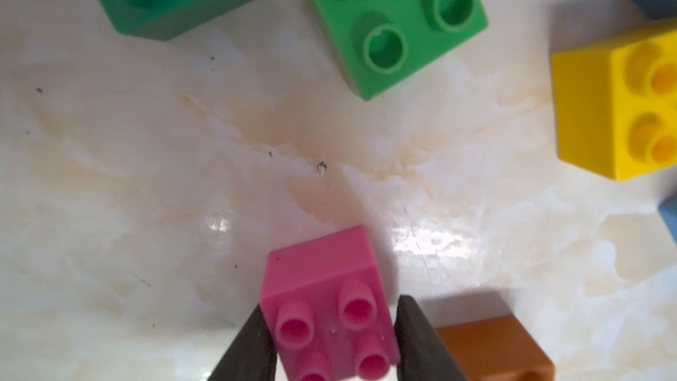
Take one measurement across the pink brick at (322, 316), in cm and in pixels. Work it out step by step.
Physical span ≈ 2.9 cm
Opposite edges: (271, 332), (385, 298)
Span in the image = √((385 − 271)² + (332 − 298)²) = 119 px
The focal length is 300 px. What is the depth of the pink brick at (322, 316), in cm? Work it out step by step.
Distance = focal length × physical span ÷ span in the image = 300 × 2.9 ÷ 119 = 7.3 cm
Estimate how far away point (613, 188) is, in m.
0.096
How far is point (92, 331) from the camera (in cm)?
9.2
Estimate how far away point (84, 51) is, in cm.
7.5
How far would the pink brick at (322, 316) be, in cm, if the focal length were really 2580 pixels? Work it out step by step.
Distance = focal length × physical span ÷ span in the image = 2580 × 2.9 ÷ 119 = 62.9 cm
